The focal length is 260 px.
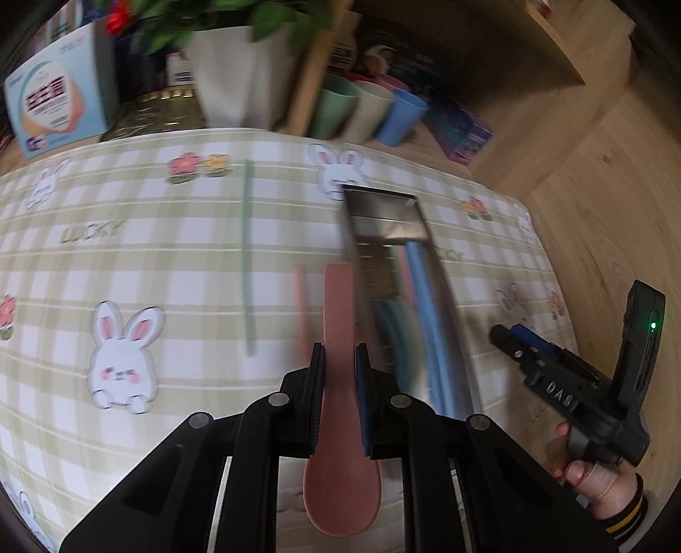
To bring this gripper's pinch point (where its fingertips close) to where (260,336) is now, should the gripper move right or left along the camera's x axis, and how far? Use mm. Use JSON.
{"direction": "left", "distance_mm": 63}

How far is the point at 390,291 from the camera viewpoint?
263 millimetres

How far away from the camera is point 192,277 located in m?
0.205

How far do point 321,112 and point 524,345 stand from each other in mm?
372

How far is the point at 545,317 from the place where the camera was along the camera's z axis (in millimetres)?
348

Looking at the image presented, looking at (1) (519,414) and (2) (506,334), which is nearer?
(2) (506,334)

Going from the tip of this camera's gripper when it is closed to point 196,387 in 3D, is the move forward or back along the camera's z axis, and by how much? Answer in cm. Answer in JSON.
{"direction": "forward", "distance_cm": 3.7}

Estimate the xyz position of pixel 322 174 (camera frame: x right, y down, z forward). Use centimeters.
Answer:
(-1.9, -13.6, 30.8)

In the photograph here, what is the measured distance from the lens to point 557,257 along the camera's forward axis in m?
0.427

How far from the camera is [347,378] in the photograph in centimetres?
10.9

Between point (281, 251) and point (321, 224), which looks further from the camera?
point (321, 224)

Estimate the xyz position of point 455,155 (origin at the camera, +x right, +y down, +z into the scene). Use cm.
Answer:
(26.3, -28.5, 49.6)

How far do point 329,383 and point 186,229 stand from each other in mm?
208

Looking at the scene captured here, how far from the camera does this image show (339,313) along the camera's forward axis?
5.02 inches

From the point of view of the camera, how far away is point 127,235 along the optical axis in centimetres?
19.6

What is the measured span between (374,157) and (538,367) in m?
0.340

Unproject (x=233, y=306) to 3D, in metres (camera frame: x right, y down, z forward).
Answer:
(-0.088, 0.020, 0.206)

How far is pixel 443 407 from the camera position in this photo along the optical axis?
206 mm

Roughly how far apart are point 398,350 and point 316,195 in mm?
192

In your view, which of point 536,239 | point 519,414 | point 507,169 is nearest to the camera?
point 519,414

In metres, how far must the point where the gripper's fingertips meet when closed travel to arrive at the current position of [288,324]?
0.094

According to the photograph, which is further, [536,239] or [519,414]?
[536,239]

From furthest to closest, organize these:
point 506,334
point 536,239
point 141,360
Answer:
point 536,239 > point 506,334 > point 141,360

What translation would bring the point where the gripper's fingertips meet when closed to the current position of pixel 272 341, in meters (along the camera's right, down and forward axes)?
(-0.053, 0.013, 0.074)

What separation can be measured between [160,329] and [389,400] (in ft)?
0.627

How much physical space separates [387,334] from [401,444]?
16.1 centimetres

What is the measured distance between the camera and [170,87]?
349 millimetres
